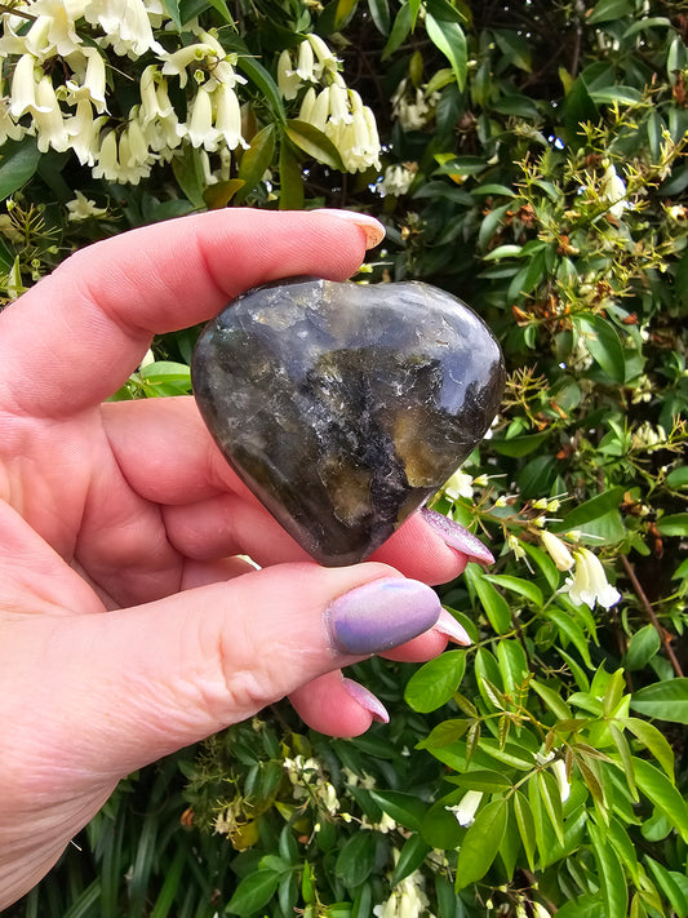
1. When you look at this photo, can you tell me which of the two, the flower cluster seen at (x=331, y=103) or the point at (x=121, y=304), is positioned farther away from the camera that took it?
The flower cluster seen at (x=331, y=103).
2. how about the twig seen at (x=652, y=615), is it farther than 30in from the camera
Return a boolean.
False
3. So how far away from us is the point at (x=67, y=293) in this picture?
24.9cm.
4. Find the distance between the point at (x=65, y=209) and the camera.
34.2cm.
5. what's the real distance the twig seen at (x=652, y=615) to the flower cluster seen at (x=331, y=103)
20.5cm.
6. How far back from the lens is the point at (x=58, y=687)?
20.3cm.
